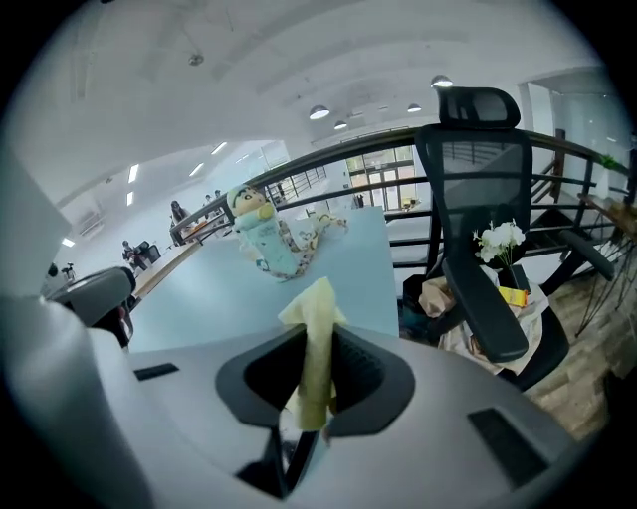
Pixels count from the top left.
### The spot at (309, 371) to the pale yellow cloth seen at (317, 303), how far?
Around 48 mm.

### How far into the scene is the pale yellow cloth seen at (317, 303), counting from the camera?
The depth is 102 mm.

### By what amount is the spot at (376, 166) deeper than the spot at (408, 171)?
791 mm.

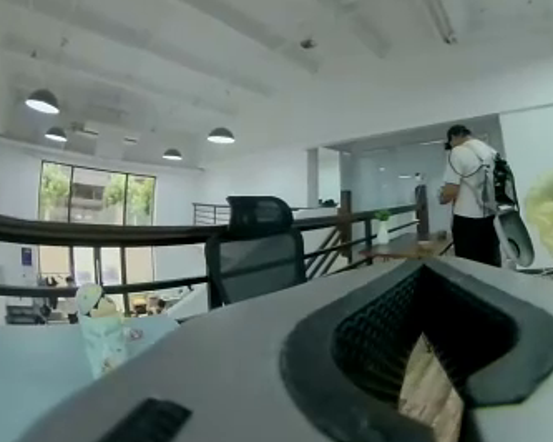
### The spot at (377, 2) to the spot at (404, 240), how far?
Around 2966 mm.

### How far into the scene is the spot at (377, 2), counting from the camera?
The depth is 2155 mm.

### By what amount is the spot at (203, 180) deeper than the spot at (309, 162)?
1990 mm.

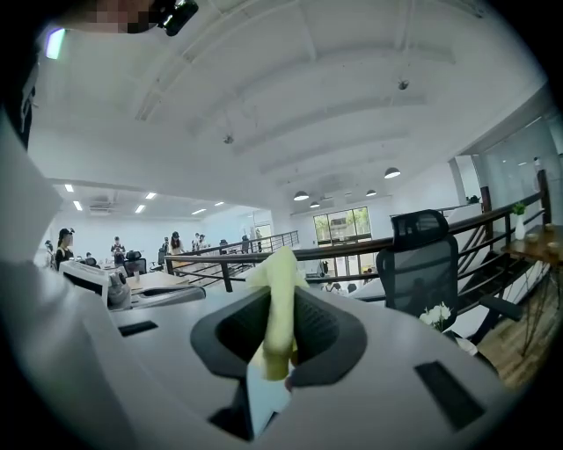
### The spot at (362, 171) to the yellow cloth seen at (277, 294), how far?
Around 6310 mm.

### How far into the scene is the yellow cloth seen at (277, 294), counting from the camera?
The depth is 93 mm.

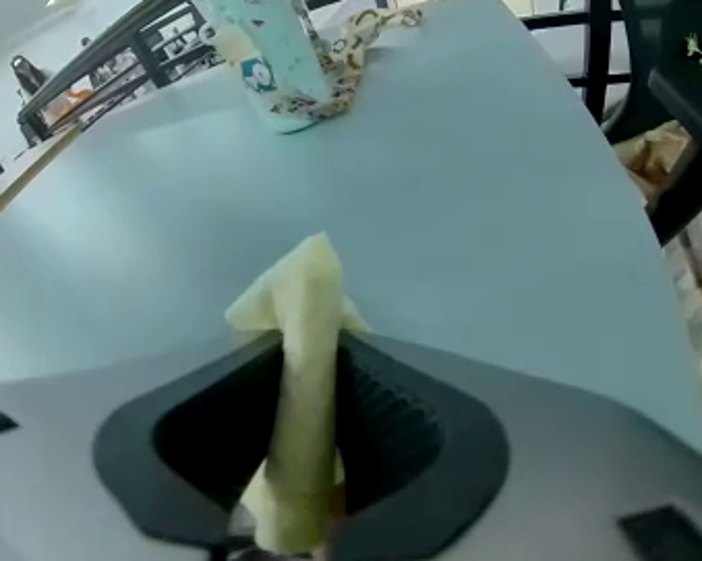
### The spot at (541, 355) to the cloth seen at (305, 381), how far?
Around 90 mm.

### How far into the scene is the spot at (541, 355), counting from the camera?
The depth is 121 mm.

